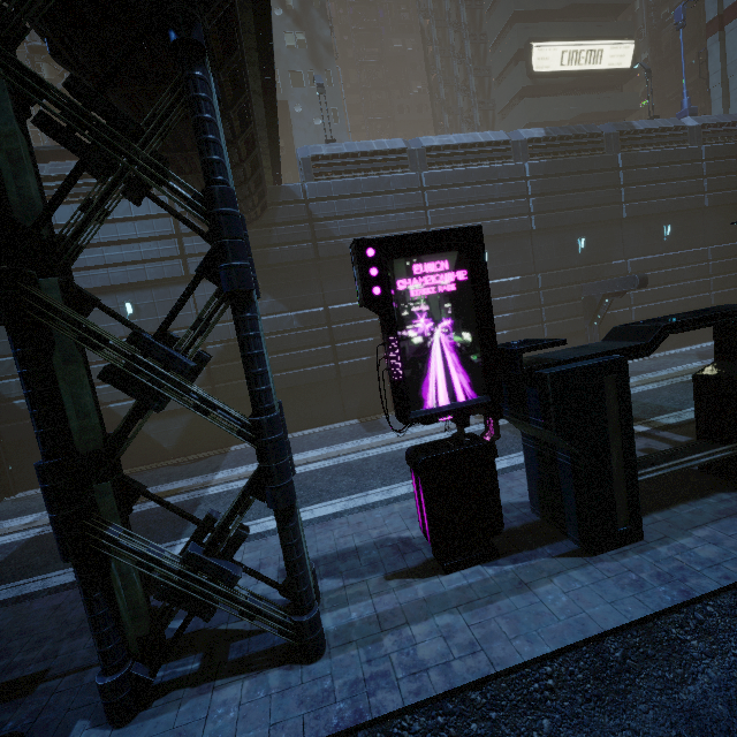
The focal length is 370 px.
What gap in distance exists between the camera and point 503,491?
30.6 ft

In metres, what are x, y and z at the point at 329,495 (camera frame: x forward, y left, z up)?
(10.76, 1.13, -3.71)

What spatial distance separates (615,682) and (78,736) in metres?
7.12

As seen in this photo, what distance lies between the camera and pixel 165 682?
17.9 feet

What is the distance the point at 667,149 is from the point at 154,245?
94.1 feet

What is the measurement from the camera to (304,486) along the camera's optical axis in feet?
38.5

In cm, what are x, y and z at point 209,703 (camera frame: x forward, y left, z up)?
(502, 217, -456)

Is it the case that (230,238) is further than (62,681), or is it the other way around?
(62,681)

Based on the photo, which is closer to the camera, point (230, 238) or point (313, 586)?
point (230, 238)

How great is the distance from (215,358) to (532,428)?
14851mm

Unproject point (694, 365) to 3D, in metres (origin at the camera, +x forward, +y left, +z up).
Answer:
(18.36, -16.27, 0.14)

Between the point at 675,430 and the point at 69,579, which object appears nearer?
the point at 69,579

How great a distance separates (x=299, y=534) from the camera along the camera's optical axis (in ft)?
17.8

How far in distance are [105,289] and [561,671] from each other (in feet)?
65.5

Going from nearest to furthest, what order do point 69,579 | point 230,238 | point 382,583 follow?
point 230,238
point 382,583
point 69,579

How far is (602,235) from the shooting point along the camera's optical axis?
21.5 meters

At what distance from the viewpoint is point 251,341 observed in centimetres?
493

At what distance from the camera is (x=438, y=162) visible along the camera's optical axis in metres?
19.7

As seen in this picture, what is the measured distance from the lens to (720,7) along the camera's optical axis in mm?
26281

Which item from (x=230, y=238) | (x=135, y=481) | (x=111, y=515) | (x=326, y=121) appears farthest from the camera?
(x=326, y=121)

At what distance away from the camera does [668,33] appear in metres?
40.2

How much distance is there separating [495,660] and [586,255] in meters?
22.3

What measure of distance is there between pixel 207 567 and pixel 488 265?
763 inches
